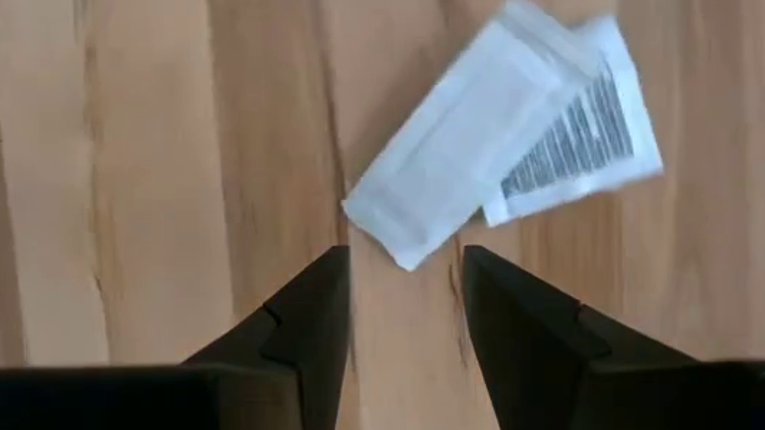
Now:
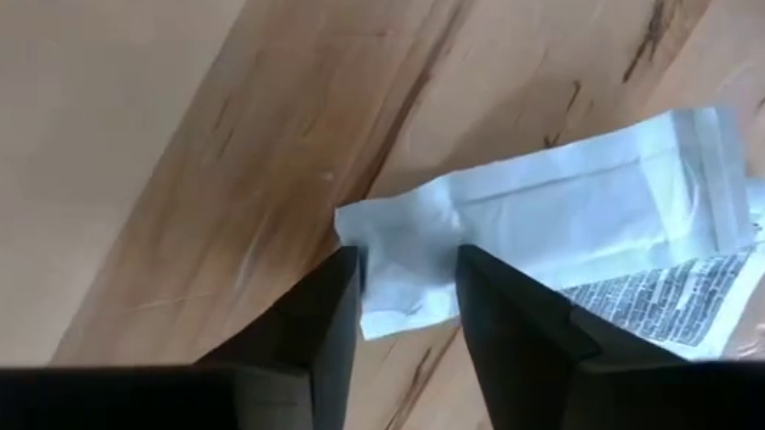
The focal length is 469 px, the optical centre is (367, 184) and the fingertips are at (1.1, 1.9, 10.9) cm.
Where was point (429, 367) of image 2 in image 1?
[457, 277]
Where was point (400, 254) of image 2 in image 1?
[392, 207]
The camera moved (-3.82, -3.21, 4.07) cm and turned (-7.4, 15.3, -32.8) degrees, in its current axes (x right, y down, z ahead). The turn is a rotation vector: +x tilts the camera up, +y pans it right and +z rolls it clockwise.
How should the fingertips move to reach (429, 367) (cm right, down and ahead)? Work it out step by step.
In image 1: (457, 277)
Lens distortion: small
Corrected for the turn = (457, 277) rotated by (7.4, -15.3, 32.8) degrees = (290, 216)
Parallax in y = 216 - 367 = -151 px
Pixels from centre = 216 - 184 = 32 px
Depth = (focal length * move down - pixels from centre * move ahead) / parallax = (469 * (-3.21) - 32 * 4.07) / (-151) = (-1505.49 - 130.24) / (-151) = -1635.73 / (-151) = 10.8 cm
Right of the camera = (x - centre x) * depth / focal length = (429 - 367) * 10.8 / 469 = 1.4 cm
Down from the camera = (y - centre y) * depth / focal length = (367 - 184) * 10.8 / 469 = 4.2 cm
From the fingertips = (right, down, depth) - fingertips = (1.4, 4.2, 10.8) - (1.1, 1.9, 10.9) = (0.3, 2.3, -0.1) cm
Would closing now pinch that exact spot? no
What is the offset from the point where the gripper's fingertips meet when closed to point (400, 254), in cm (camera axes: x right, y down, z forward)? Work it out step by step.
In image 1: (392, 207)
Lens distortion: small
Corrected for the turn = (392, 207) rotated by (7.4, -15.3, 32.8) degrees = (272, 123)
Parallax in y = 123 - 254 = -131 px
Pixels from centre = 123 - 184 = -61 px
Depth = (focal length * move down - pixels from centre * move ahead) / parallax = (469 * (-3.21) - (-61) * 4.07) / (-131) = (-1505.49 - (-248.27)) / (-131) = -1257.22 / (-131) = 9.6 cm
Right of the camera = (x - centre x) * depth / focal length = (400 - 367) * 9.6 / 469 = 0.7 cm
Down from the camera = (y - centre y) * depth / focal length = (254 - 184) * 9.6 / 469 = 1.4 cm
From the fingertips = (right, down, depth) - fingertips = (0.7, 1.4, 9.6) - (1.1, 1.9, 10.9) = (-0.4, -0.5, -1.3) cm
Would closing now pinch that exact spot? yes
